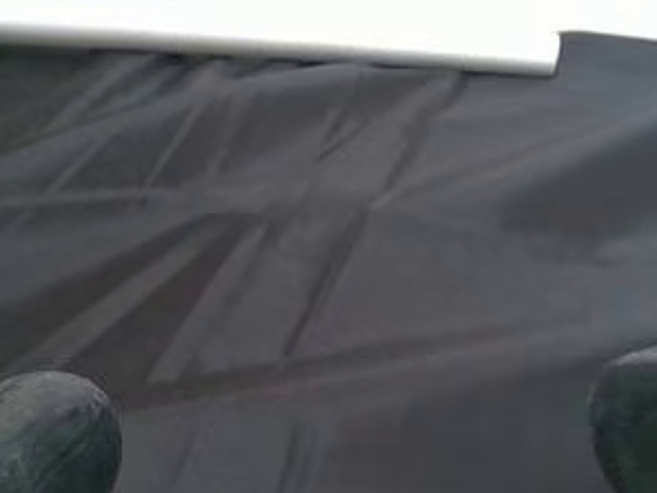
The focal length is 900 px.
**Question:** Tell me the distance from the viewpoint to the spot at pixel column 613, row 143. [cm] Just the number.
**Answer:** 42.3

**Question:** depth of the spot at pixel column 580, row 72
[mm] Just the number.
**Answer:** 548

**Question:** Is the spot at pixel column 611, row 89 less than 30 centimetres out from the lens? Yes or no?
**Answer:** no

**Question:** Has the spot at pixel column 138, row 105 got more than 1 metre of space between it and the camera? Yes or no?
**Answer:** no

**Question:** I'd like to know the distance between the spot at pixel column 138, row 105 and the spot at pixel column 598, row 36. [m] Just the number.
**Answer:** 0.301

